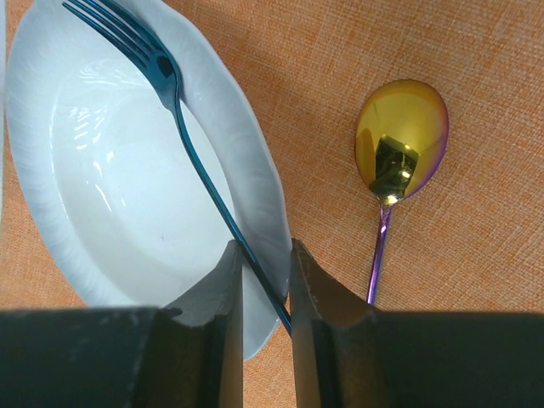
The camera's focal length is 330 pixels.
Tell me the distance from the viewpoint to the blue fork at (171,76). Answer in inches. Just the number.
5.1

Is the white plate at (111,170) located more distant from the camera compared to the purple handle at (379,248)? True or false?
True.

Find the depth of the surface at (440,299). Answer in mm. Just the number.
167

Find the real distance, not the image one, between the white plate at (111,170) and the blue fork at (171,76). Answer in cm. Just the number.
10.6

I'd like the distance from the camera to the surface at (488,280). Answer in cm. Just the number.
15.5

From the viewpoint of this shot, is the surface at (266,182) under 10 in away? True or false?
True.

